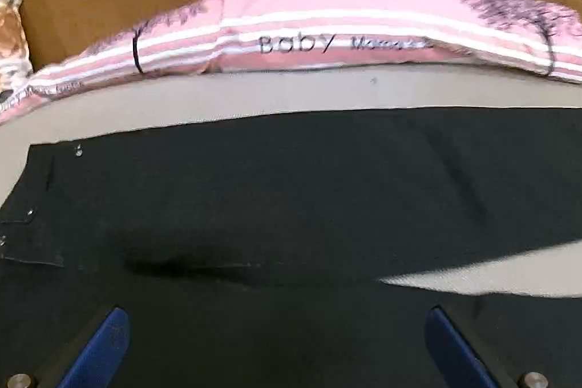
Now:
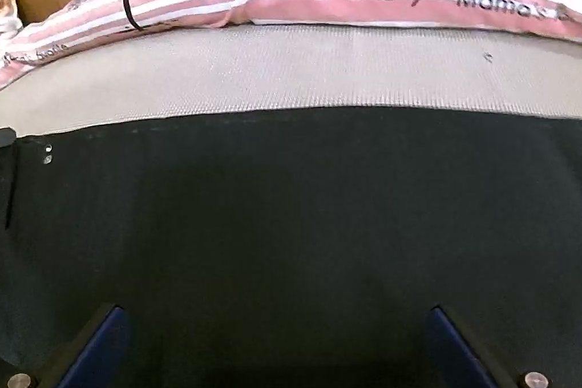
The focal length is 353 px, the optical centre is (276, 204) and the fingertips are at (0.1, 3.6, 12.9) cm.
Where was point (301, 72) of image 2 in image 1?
[251, 98]
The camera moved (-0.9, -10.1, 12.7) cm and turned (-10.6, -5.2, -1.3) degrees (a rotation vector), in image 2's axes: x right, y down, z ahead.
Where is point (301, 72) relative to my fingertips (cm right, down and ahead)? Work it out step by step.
In image 1: (251, 98)
Lens distortion: small
Corrected for the turn = (251, 98) rotated by (10.6, 5.2, 1.3) degrees = (286, 22)
Disparity in y = 22 - 72 = -50 px
Pixels from centre = 22 - 204 = -182 px
Depth = (focal length * move down - pixels from centre * move ahead) / disparity = (353 * (-10.1) - (-182) * 12.7) / (-50) = (-3565.3 - (-2311.4)) / (-50) = -1253.9 / (-50) = 25.1 cm
Right of the camera ~ 1.9 cm
Down from the camera ~ -10.0 cm
From the fingertips = (right, down, depth) - fingertips = (1.9, -10.0, 25.1) - (0.1, 3.6, 12.9) = (1.8, -13.6, 12.2) cm
Would closing now pinch that exact spot? no
